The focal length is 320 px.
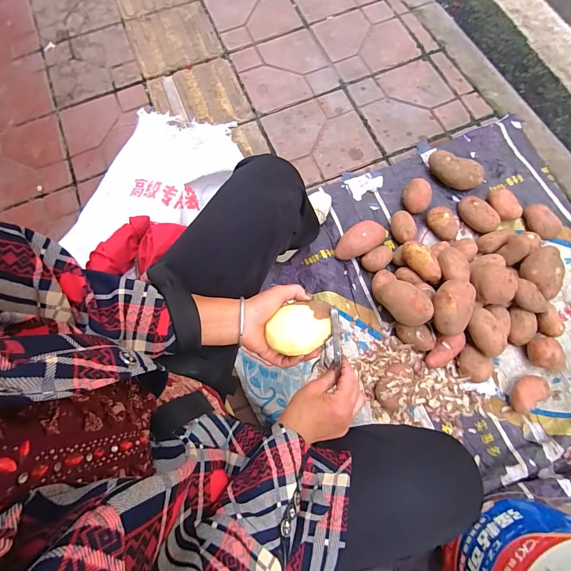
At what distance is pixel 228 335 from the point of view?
0.428 m

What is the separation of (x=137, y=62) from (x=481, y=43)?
1.192 m

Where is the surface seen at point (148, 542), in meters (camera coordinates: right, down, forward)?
(-0.083, 0.155, 0.195)

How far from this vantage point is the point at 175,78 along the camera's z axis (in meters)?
1.076

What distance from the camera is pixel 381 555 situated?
15.95 inches

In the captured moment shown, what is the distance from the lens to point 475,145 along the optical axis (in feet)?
3.101

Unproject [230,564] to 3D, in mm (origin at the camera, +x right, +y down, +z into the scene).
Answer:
(-51, 259, 300)

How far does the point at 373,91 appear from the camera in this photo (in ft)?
3.369

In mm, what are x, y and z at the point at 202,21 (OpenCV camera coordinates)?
(-297, -942, 1154)

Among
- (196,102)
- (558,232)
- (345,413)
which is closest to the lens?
(345,413)

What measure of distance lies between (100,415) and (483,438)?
2.621ft

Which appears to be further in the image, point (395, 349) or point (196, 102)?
point (196, 102)

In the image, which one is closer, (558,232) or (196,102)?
(558,232)

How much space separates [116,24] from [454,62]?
3.863ft

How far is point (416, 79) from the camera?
1037 mm

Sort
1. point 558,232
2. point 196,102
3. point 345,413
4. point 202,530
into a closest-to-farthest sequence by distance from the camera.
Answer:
point 202,530
point 345,413
point 558,232
point 196,102

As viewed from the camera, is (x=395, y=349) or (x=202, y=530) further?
(x=395, y=349)

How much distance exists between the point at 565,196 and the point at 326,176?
64.4 cm

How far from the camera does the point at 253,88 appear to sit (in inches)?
41.49

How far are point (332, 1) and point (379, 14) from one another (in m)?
0.175

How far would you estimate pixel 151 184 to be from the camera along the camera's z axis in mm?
926

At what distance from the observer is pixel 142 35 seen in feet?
3.756

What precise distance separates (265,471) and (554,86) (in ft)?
4.682
